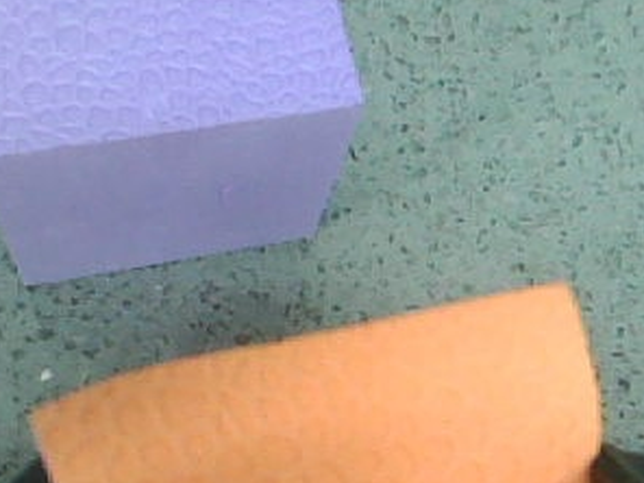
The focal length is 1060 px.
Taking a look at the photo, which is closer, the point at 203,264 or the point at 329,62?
the point at 329,62

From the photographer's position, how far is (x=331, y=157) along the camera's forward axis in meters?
0.184

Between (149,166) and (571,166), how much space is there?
10.6 cm

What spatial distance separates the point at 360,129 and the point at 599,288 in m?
0.062

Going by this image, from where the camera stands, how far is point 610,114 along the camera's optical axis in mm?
243

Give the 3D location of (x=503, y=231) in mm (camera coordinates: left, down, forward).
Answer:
(-39, -2, 229)

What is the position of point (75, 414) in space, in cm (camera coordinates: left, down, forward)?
(2.4, 1.7, 10.5)

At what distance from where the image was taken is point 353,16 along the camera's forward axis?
24.3 cm

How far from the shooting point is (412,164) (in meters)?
0.232

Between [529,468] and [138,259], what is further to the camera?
[138,259]

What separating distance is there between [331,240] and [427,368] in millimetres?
114

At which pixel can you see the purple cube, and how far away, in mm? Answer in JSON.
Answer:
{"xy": [146, 27], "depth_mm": 168}

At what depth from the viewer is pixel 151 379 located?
0.106 meters

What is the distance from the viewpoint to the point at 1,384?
203 mm

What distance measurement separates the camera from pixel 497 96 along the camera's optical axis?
241mm

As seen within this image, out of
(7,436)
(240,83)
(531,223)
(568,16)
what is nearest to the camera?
(240,83)

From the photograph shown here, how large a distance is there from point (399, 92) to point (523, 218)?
0.039m

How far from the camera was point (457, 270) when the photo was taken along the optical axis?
22.5 centimetres
